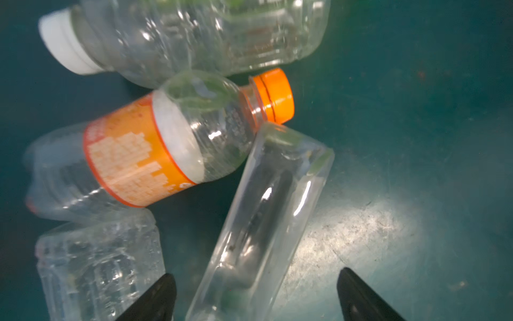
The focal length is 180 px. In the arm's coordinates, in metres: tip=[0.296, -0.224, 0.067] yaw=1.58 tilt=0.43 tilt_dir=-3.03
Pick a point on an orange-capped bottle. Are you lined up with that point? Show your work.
Orange-capped bottle: pixel (175, 141)
Where the gripper would land: (253, 238)
Gap right in the picture ≈ -0.038 m
Gap up in the picture ≈ 0.067 m
Picture right, in the arm's axes = (cos(yaw), sin(yaw)) = (cos(1.58), sin(1.58)) = (-0.009, 1.000)
Picture up, in the arm's axes = (-sin(yaw), cos(yaw)) = (-1.000, -0.009)
Move = gap right × picture right + gap up × picture up = -0.038 × (-0.009, 1.000) + 0.067 × (-1.000, -0.009) = (-0.067, -0.039) m
Goal = tip + move = (0.296, -0.224) + (-0.067, -0.039) = (0.229, -0.263) m
Distance to move = √((-0.067)² + (-0.039)²) = 0.078 m
Lined up (within 0.02 m)? 0.078 ≥ 0.02, so no
